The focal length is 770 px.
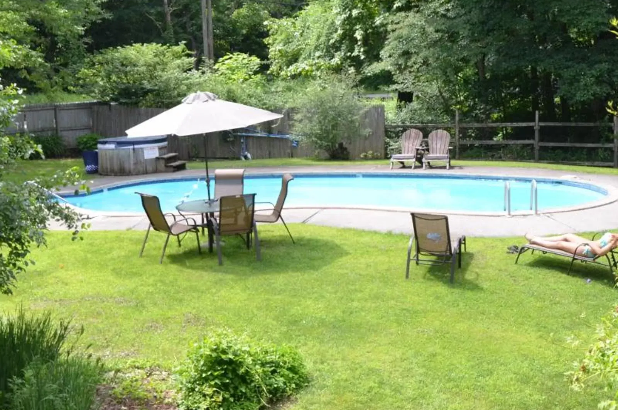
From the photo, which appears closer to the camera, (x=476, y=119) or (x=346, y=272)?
(x=346, y=272)

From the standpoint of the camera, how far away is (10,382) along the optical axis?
5.14 meters

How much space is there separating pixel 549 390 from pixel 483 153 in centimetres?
1576

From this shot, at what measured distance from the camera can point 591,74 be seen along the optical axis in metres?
19.0

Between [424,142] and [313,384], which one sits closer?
[313,384]

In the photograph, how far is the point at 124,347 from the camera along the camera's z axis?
6.79 m

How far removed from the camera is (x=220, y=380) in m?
5.46

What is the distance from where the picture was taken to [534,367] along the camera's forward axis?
6086mm

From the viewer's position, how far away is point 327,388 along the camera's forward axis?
5.79 metres

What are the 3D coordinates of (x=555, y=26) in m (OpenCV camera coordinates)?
(6.77, -4.88, 20.39)

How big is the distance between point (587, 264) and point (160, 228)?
5.26 meters

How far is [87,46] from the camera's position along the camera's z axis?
38.0m

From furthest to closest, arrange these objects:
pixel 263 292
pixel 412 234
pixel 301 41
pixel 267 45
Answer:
1. pixel 267 45
2. pixel 301 41
3. pixel 412 234
4. pixel 263 292

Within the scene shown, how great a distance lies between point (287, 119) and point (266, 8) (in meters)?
16.9

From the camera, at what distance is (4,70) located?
27339 mm

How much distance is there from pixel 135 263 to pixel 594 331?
18.0 ft

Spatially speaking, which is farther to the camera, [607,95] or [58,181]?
[607,95]

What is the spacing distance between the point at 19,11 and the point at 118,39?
1715 centimetres

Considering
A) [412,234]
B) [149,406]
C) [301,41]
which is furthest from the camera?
[301,41]

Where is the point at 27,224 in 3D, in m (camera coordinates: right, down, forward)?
(-1.83, 0.12, 5.12)

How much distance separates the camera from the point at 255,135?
73.0ft

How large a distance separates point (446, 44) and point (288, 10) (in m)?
18.8

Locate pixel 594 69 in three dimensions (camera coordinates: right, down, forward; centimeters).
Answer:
(735, -348, 1914)
